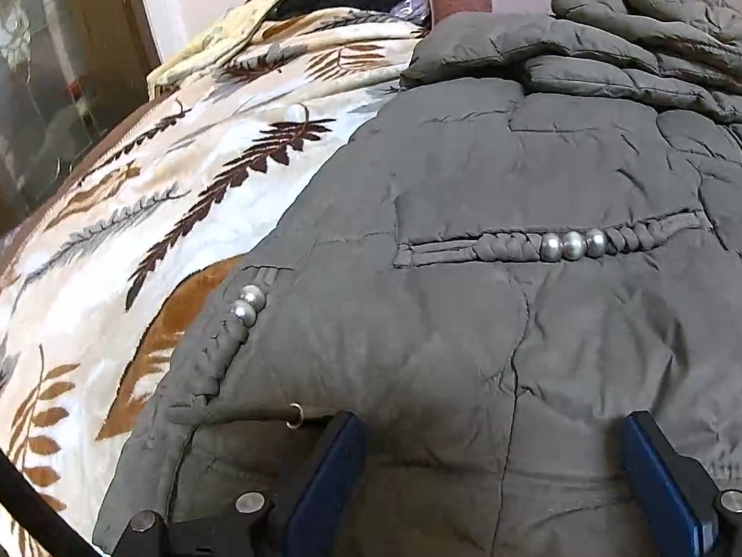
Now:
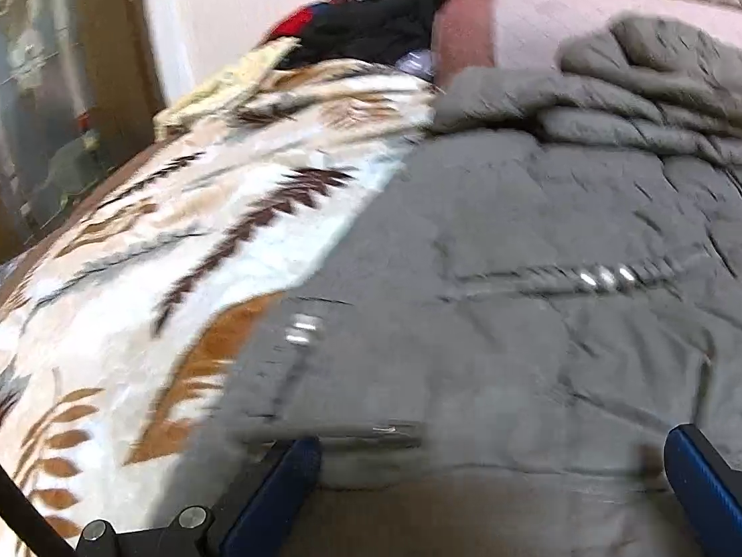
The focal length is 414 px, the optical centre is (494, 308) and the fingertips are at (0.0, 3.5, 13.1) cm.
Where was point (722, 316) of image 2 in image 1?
[702, 296]
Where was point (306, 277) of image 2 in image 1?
[265, 241]
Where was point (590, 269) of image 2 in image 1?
[559, 234]
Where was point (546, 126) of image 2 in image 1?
[532, 74]
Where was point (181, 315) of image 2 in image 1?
[152, 285]
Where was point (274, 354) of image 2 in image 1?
[219, 328]
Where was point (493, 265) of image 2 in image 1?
[452, 227]
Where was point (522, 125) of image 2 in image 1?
[508, 73]
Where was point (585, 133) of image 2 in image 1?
[573, 82]
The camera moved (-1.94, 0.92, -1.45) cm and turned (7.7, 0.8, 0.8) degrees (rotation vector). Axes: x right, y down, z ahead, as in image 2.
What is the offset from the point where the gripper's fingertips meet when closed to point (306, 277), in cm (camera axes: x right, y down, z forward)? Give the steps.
Same point in image 1: (265, 241)
Lens distortion: too large to triangulate
Depth by eye ≈ 18.1 cm
Right of the camera ≈ -8.9 cm
Down from the camera ≈ -1.4 cm
From the fingertips = (right, down, depth) - fingertips = (-8.9, -1.4, 18.1) - (0.0, 3.5, 13.1) = (-8.9, -4.9, 5.0) cm
Would closing now pinch that exact spot? no
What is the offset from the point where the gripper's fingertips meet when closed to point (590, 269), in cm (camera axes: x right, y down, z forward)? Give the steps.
Same point in image 1: (559, 234)
Lens distortion: small
With the camera's turn undone = (559, 234) rotated by (-7.7, -0.8, -0.8) degrees = (552, 290)
Shift in x = 552 - 590 = -38 px
Pixels from centre = 552 - 494 = 58 px
Depth = (focal length * move right - pixels from centre * move ahead) / shift = (414 * (-1.94) - 58 * (-1.45)) / (-38) = (-803.16 - (-84.1)) / (-38) = -719.06 / (-38) = 18.9 cm
Right of the camera = (x - centre x) * depth / focal length = (590 - 494) * 18.9 / 414 = 4.4 cm
Down from the camera = (y - centre y) * depth / focal length = (269 - 308) * 18.9 / 414 = -1.8 cm
From the fingertips = (right, down, depth) - fingertips = (4.4, -1.8, 18.9) - (0.0, 3.5, 13.1) = (4.4, -5.3, 5.8) cm
Would closing now pinch that exact spot? no
